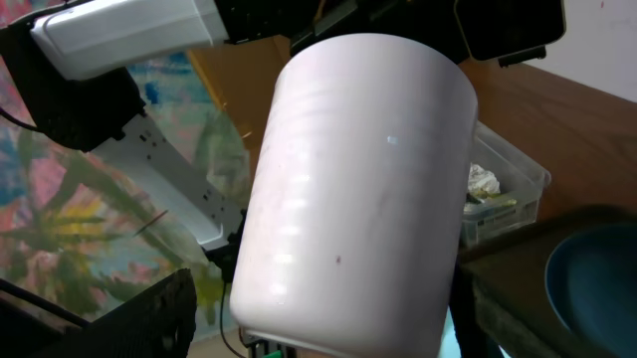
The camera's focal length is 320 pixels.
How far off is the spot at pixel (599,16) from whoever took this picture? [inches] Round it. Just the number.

24

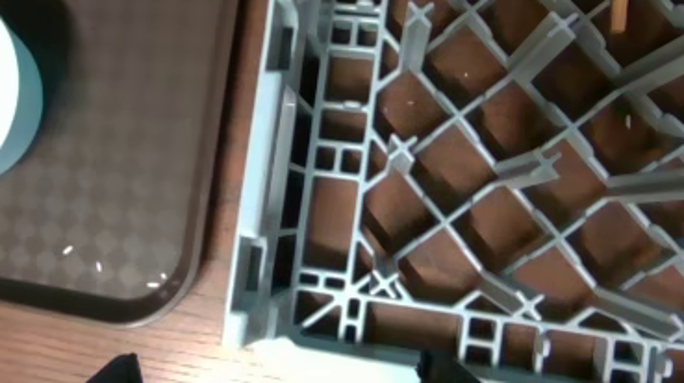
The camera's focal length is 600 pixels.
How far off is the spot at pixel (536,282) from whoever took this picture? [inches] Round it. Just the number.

12

